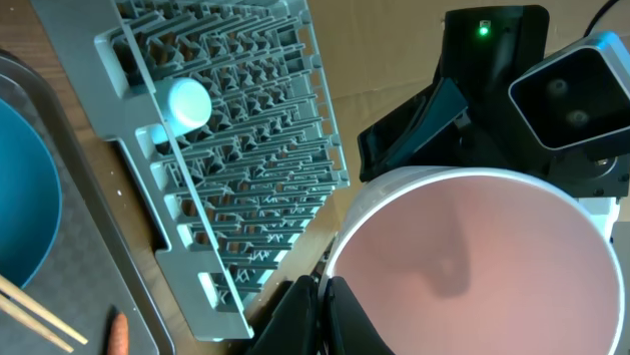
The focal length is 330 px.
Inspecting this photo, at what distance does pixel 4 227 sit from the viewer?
0.909 ft

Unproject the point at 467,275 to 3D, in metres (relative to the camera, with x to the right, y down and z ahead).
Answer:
(0.061, 0.039, 0.129)

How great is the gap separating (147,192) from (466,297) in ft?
1.190

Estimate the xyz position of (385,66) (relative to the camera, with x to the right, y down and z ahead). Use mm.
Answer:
(171, -271, 794)

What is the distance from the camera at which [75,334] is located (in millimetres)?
268

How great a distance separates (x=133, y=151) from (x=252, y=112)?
299 millimetres

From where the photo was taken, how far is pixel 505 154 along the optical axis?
6.76 inches

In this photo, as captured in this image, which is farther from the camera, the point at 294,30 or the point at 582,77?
the point at 294,30

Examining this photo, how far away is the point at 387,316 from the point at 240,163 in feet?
1.559

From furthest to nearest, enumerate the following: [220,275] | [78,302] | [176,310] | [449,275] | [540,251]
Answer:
[176,310] → [220,275] → [78,302] → [449,275] → [540,251]

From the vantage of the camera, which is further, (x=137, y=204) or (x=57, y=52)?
(x=137, y=204)

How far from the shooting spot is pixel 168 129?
13.49 inches

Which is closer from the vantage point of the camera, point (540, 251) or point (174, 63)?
point (540, 251)

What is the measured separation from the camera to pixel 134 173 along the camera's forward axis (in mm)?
375

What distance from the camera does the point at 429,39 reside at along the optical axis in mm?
739

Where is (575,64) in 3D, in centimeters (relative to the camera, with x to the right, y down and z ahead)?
(11.3, -4.9, 13.9)

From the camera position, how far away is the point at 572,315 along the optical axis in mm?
102

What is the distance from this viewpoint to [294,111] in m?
0.768

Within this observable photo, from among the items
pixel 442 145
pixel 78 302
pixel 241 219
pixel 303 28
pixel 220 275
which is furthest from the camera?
pixel 303 28

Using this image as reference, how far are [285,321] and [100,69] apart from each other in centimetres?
36.9

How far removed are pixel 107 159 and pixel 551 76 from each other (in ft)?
1.381

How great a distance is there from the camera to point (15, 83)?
304 mm

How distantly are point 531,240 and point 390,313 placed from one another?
59 mm
